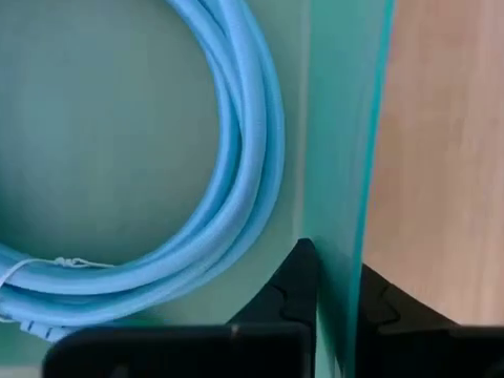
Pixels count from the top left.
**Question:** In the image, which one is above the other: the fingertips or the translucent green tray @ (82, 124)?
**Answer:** the translucent green tray @ (82, 124)

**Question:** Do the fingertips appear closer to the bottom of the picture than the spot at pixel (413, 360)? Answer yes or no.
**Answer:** no

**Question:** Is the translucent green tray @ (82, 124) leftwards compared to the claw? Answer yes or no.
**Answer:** yes

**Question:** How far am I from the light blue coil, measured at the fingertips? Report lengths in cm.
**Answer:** about 8.7 centimeters

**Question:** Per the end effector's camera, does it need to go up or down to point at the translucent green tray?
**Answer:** up

